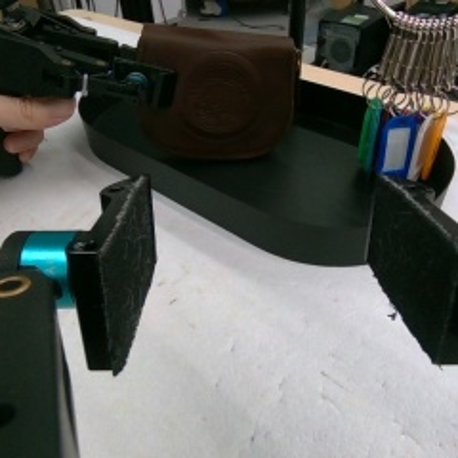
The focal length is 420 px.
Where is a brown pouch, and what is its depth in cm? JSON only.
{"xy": [228, 119], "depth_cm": 28.3}
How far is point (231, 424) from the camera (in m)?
0.17
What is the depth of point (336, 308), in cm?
21.2
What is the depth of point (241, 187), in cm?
28.9
